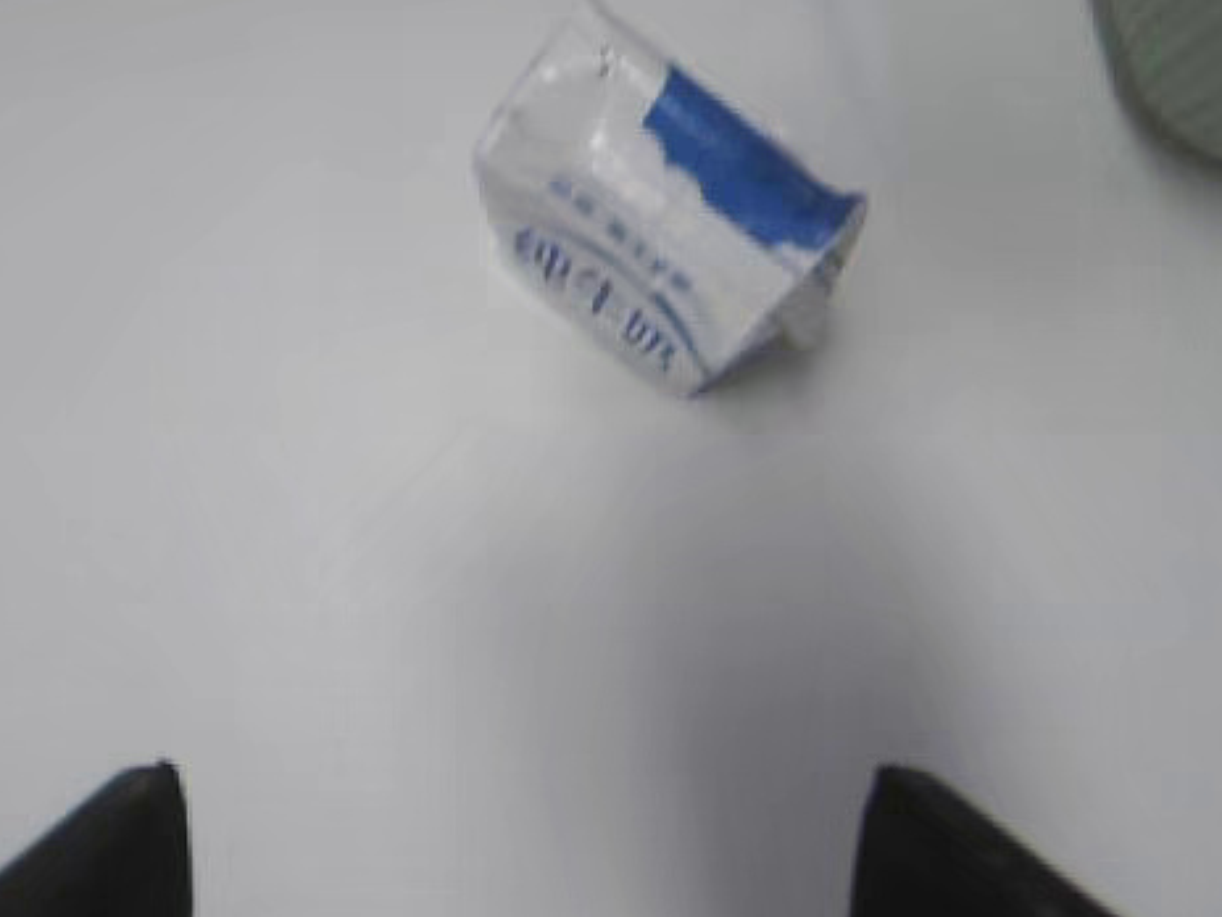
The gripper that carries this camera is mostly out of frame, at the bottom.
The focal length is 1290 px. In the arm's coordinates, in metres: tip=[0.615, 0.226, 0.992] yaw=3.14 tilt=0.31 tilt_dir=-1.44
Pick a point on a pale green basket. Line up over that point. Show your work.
Pale green basket: at (1215, 32)
Where the gripper would land: (542, 605)
Error right in the picture ≈ 0.139 m
Error up in the picture ≈ 0.129 m
Picture right, in the arm's axes = (cos(yaw), sin(yaw)) = (cos(3.14), sin(3.14)) = (-1.000, 0.002)
Picture up, in the arm's axes = (-sin(yaw), cos(yaw)) = (-0.002, -1.000)
Move = error right · picture right + error up · picture up = 0.139 · (-1.000, 0.002) + 0.129 · (-0.002, -1.000) = (-0.139, -0.129) m
Goal = tip + move = (0.615, 0.226) + (-0.139, -0.129) = (0.476, 0.097) m
Distance to move = √((-0.139)² + (-0.129)²) = 0.190 m
Lined up to begin with (within 0.02 m)? 0.190 ≥ 0.02, so no
